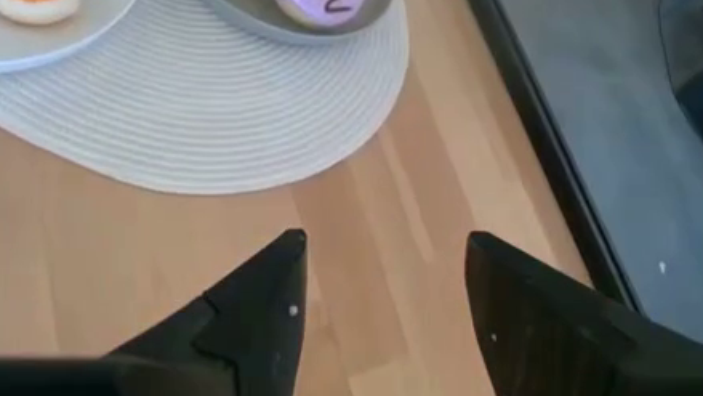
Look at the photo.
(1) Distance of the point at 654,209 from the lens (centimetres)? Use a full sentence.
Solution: The range from the camera to the point at 654,209 is 202.8 cm.
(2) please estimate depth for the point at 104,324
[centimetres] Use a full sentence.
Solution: Looking through the camera, the point at 104,324 is about 25.6 cm away.
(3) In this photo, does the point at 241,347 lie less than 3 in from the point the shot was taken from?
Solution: yes
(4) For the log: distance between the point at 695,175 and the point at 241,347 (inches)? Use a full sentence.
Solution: The actual distance between the point at 695,175 and the point at 241,347 is close to 105.4 in.
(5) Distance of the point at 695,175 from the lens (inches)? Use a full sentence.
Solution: The distance from the camera to the point at 695,175 is 89.5 in.
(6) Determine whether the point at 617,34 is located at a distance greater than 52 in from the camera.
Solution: yes
